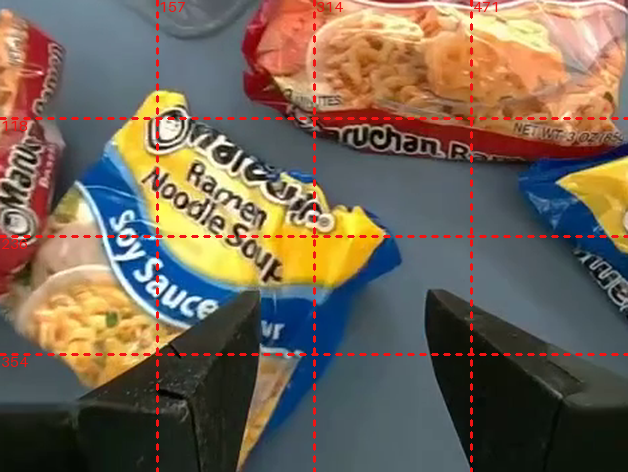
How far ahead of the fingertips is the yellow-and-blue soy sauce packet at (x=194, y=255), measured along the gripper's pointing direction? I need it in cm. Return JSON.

{"result_cm": 3.0}

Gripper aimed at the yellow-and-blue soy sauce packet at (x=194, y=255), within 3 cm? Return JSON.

{"result": false}

